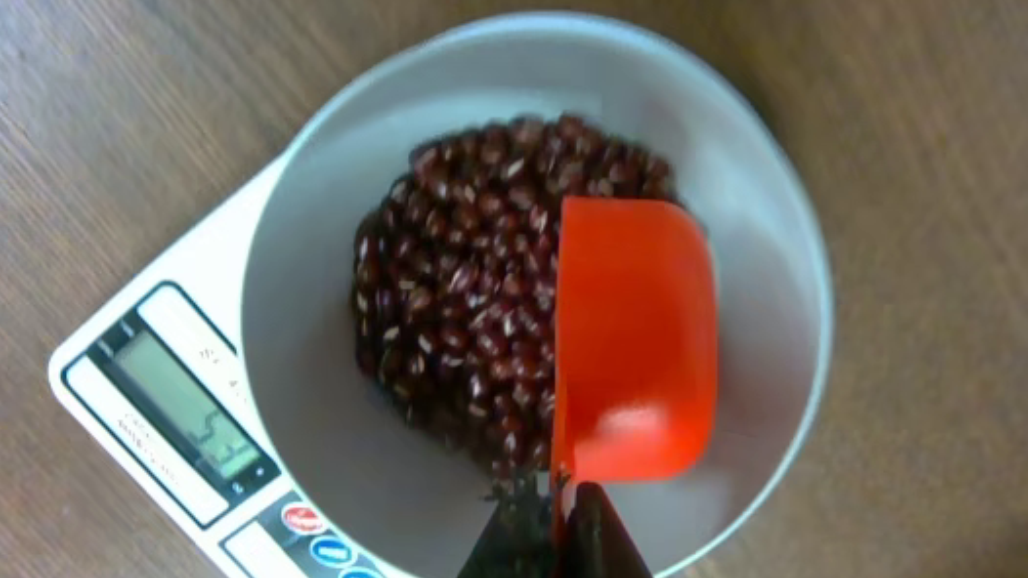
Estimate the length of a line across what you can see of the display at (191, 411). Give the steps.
Real span: about 5.1 cm
Edges: (129, 343), (242, 467)
Span in the image = sqrt((242 - 129)^2 + (467 - 343)^2) = 168 px
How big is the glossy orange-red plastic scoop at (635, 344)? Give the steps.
Real span: about 4.9 cm
Edges: (632, 478), (640, 201)
Span in the image = sqrt((640 - 632)^2 + (478 - 201)^2) = 277 px
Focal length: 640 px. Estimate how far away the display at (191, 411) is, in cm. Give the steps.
Distance = focal length * real span / span in the image = 640 * 5.1 / 168 = 19.4 cm
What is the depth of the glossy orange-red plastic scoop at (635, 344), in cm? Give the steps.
Distance = focal length * real span / span in the image = 640 * 4.9 / 277 = 11.3 cm
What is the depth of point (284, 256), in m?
0.133
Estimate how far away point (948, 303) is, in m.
0.216
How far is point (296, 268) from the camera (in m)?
0.139
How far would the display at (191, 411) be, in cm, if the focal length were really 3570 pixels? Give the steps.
Distance = focal length * real span / span in the image = 3570 * 5.1 / 168 = 108.4 cm
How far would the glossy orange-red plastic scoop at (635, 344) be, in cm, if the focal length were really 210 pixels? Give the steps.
Distance = focal length * real span / span in the image = 210 * 4.9 / 277 = 3.7 cm
